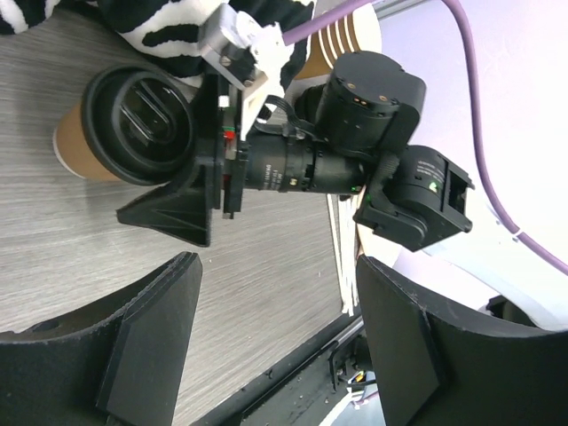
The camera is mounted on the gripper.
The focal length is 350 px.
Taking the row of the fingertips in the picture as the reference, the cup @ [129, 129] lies above it.
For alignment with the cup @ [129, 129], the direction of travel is left.
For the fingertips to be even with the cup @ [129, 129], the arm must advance 121 mm.
